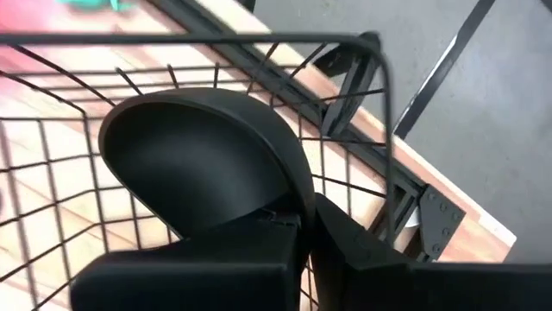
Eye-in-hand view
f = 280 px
Which is farther from the spot the photo was taken from, the black ladle near (203, 164) or point (44, 206)? Format: JSON -> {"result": "point (44, 206)"}
Which of these is closer to the viewer: point (418, 87) or point (178, 187)? Format: JSON -> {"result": "point (178, 187)"}
how far away is point (536, 75) from the black ladle near (203, 164)
In centimetres, please. Format: JSON -> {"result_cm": 193.1}
Give the depth of point (536, 75) relative to the camera. In centimetres, please. Format: JSON -> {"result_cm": 142.6}
Assess if point (405, 163) is at a larger distance from the camera than point (53, 171). Format: JSON -> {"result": true}
In this picture, how far from the camera is point (24, 22) in centimetres? Format: JSON -> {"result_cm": 19.9}
I need the actual distance from point (178, 187) to point (53, 171), not the on-screen one. In centimetres, please. Format: JSON -> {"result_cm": 15.5}
How far apart are point (24, 22) and point (405, 163) in real space, point to point in centimetres? Format: JSON -> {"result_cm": 32.6}
